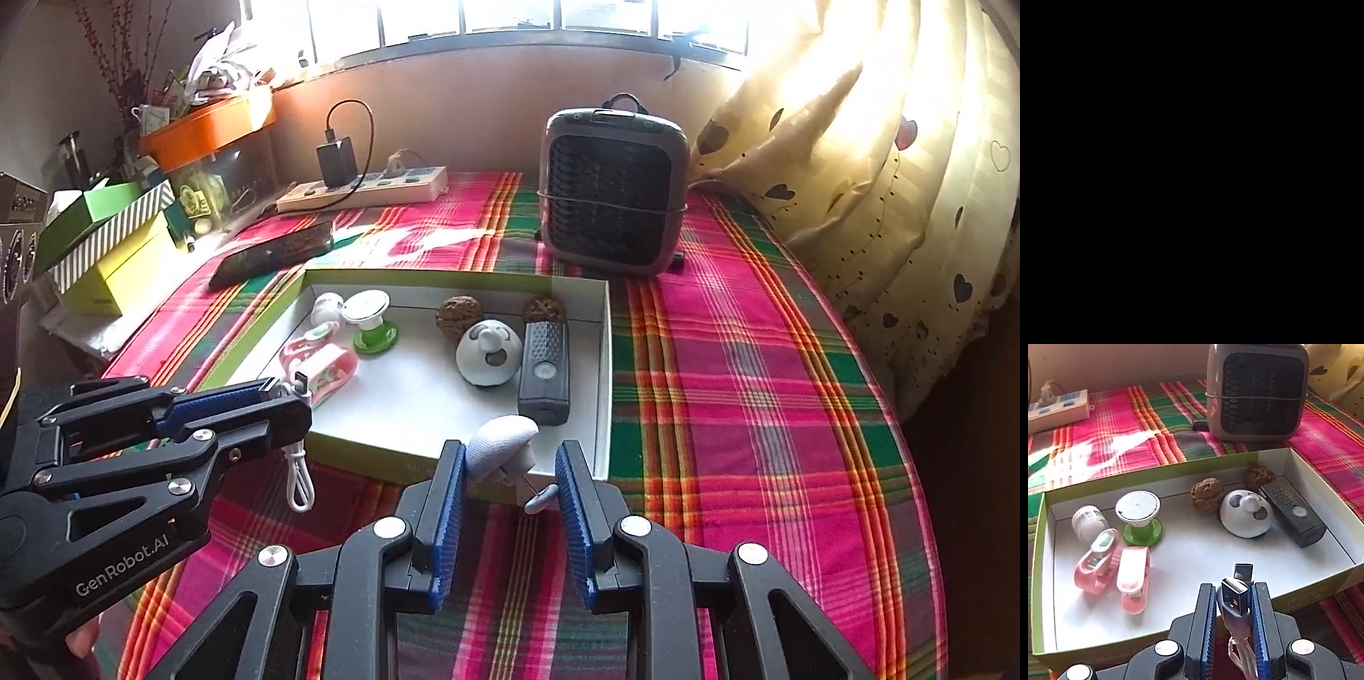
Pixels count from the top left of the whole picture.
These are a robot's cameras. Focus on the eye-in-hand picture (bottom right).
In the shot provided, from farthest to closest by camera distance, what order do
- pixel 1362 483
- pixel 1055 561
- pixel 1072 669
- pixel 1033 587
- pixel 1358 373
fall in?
pixel 1358 373 → pixel 1362 483 → pixel 1055 561 → pixel 1033 587 → pixel 1072 669

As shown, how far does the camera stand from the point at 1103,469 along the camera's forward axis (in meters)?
0.304

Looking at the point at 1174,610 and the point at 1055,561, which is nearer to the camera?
the point at 1174,610

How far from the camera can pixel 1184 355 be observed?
1.706ft

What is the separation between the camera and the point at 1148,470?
24.4cm

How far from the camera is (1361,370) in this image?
19.68 inches

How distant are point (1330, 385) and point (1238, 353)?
16.43 inches

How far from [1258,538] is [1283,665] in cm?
16.7

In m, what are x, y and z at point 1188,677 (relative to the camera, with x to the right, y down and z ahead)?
(-0.003, 0.046, 0.070)

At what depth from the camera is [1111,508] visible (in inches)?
10.04

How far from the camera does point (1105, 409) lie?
0.427 metres

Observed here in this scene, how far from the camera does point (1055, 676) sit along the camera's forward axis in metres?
0.149

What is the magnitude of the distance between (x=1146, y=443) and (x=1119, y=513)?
15.7cm

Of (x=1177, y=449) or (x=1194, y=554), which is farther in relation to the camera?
(x=1177, y=449)

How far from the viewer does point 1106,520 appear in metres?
0.245

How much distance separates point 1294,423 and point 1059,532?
0.282 metres

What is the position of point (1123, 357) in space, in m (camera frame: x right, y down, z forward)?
(-0.147, -0.298, 0.491)
